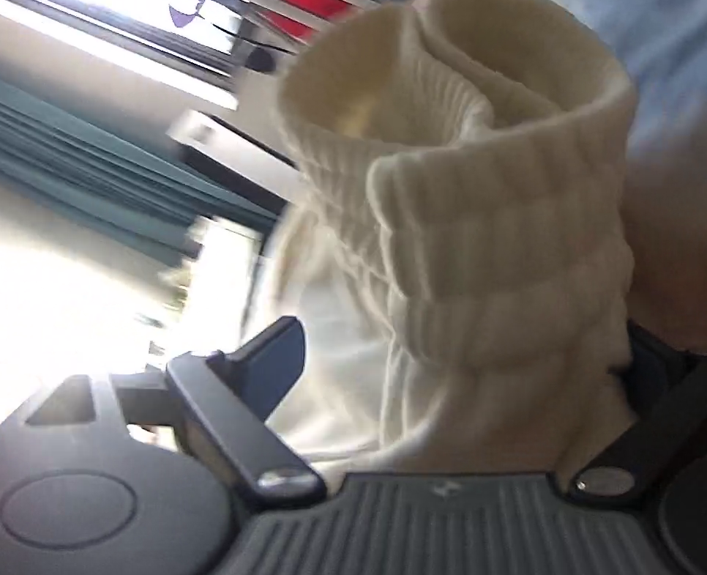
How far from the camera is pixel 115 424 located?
0.237ft

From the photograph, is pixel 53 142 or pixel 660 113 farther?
pixel 53 142

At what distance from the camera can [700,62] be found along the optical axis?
0.158 m

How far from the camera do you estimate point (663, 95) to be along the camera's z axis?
173 mm

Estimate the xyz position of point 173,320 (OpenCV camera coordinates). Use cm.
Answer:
(-70.1, 14.3, 203.0)

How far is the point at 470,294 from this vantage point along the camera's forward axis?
9.8cm

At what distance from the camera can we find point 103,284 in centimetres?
220.6

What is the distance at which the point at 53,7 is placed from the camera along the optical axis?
1703 millimetres

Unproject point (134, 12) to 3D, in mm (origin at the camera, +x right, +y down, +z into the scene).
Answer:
(-877, -982, 1754)

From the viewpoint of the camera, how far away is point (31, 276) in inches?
81.08

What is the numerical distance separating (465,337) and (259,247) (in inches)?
82.40

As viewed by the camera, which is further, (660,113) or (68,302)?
(68,302)

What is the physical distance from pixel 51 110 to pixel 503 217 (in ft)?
7.533

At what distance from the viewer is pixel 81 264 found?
2.210m

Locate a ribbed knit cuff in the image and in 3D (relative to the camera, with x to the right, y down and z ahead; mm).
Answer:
(477,166), at (21, -21, 89)

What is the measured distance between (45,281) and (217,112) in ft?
3.456

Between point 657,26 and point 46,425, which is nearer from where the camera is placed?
point 46,425

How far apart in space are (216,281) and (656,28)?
1.802 meters
